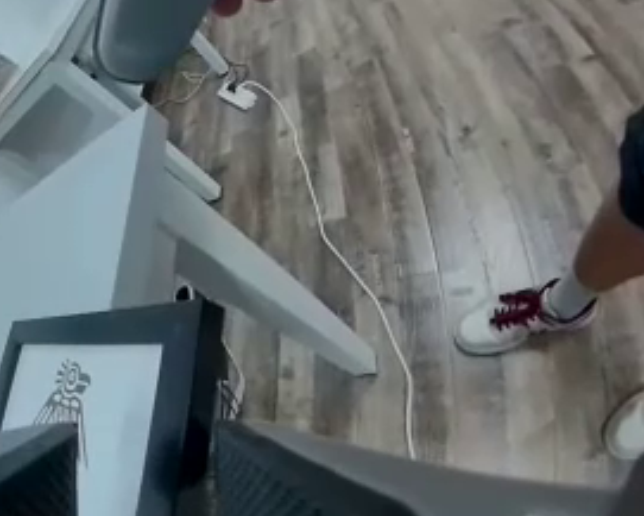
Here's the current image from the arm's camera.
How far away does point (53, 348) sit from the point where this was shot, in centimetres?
12.2 centimetres or so.
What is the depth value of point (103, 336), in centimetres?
Close to 12.0 centimetres.
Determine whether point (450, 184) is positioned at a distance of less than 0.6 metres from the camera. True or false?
false
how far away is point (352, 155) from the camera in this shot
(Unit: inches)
It's roughly 41.9 inches from the lens.
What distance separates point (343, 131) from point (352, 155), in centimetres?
The distance is about 10.3 centimetres.
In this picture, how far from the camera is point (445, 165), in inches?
Roughly 37.0 inches.
